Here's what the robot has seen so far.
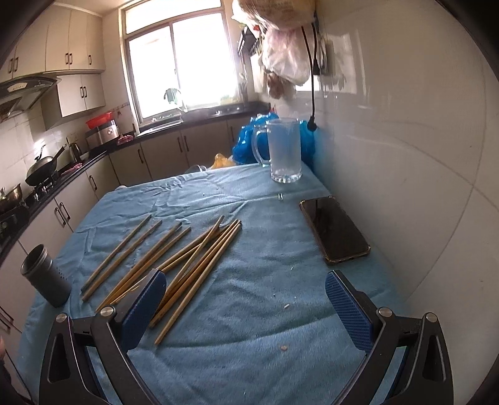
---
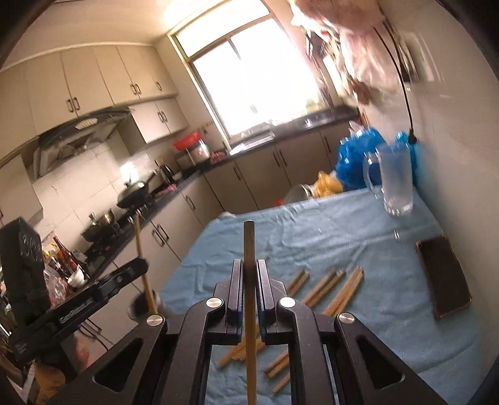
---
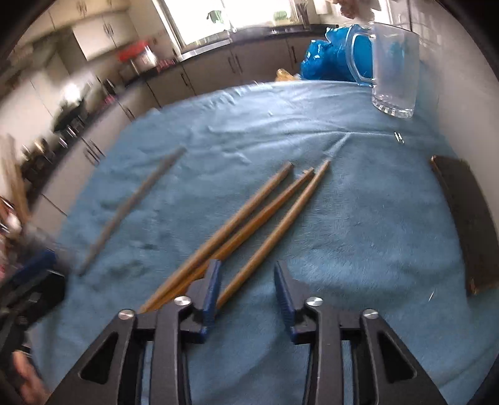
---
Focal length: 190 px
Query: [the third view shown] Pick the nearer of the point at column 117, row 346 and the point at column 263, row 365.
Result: point at column 117, row 346
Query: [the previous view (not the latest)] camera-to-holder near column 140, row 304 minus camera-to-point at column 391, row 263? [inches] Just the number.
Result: 2.5
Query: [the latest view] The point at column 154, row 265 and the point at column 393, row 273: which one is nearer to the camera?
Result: point at column 393, row 273
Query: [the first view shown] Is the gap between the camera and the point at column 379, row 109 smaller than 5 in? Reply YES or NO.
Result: NO
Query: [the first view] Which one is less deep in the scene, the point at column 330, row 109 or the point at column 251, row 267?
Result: point at column 251, row 267
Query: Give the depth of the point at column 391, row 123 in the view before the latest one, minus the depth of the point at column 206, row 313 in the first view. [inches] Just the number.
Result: 14.0
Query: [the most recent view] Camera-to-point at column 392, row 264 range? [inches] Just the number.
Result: 4.2
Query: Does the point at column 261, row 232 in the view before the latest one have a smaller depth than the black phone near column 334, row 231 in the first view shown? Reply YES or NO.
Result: NO
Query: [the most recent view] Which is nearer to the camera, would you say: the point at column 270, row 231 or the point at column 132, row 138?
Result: point at column 270, row 231
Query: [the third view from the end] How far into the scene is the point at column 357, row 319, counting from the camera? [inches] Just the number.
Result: 2.6
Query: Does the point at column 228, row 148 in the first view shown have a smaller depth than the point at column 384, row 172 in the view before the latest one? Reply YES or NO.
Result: NO
